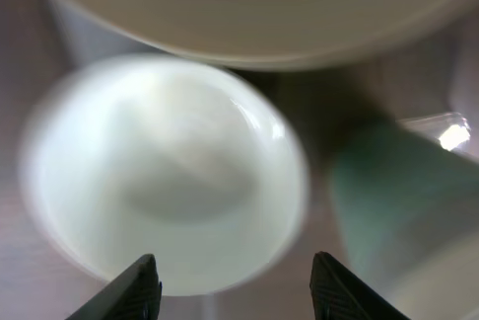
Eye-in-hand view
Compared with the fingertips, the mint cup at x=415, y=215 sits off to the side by 5.9 cm right.
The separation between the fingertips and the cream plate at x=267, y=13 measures 12.8 cm.
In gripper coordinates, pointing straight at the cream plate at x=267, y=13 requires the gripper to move up.
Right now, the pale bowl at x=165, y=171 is 12.0 cm from the gripper tips.
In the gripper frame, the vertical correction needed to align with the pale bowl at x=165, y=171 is 2.6 cm down.
